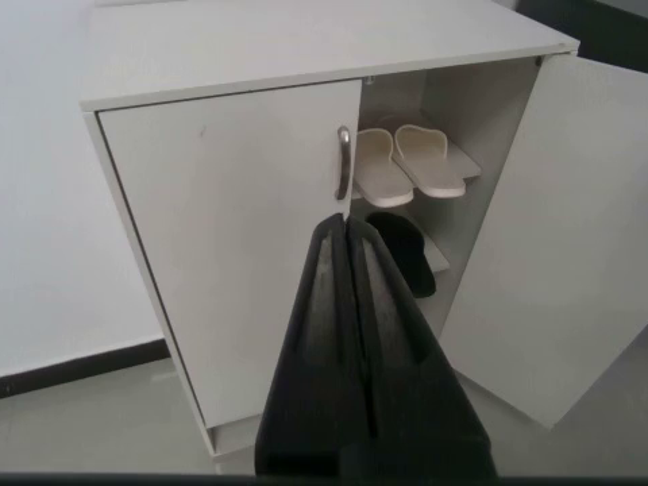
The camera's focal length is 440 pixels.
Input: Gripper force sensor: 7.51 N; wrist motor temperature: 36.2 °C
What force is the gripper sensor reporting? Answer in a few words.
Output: 7.51 N
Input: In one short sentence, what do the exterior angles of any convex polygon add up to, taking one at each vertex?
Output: They always add up to 360 degrees.
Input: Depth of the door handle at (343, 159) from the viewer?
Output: 45.0 cm.
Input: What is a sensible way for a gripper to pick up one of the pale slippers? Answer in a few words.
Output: Gently pinch its upper edge
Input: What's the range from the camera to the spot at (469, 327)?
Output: 77.5 cm.
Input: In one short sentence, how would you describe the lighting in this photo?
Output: The lighting is soft and somewhat dim, with no harsh glare.
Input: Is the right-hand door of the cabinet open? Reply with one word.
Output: Yes
